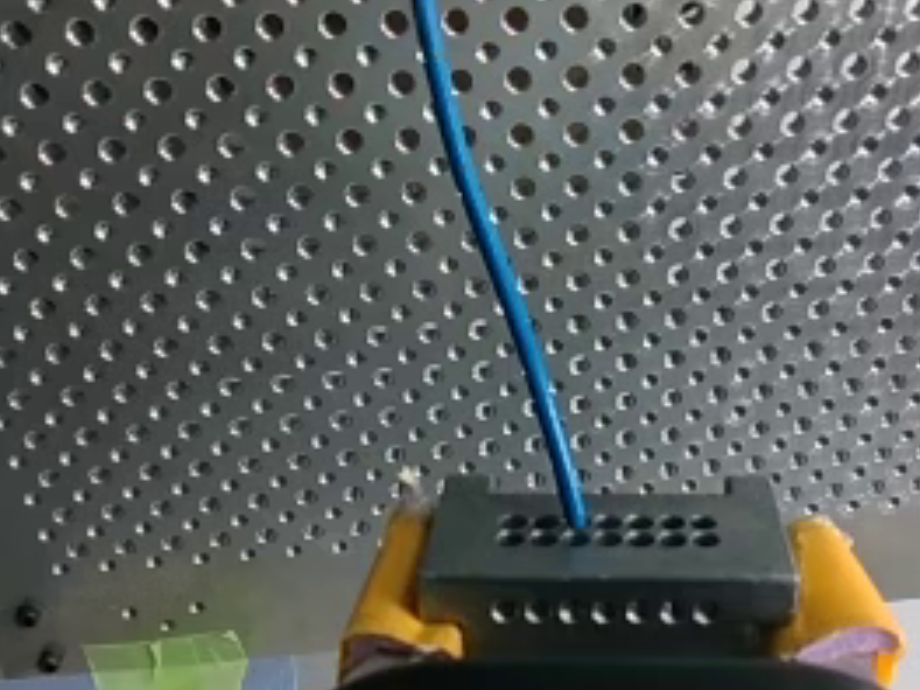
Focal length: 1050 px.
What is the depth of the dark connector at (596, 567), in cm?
11.6
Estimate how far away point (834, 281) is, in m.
0.430
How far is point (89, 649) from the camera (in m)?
0.496
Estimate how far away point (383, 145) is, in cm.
37.4
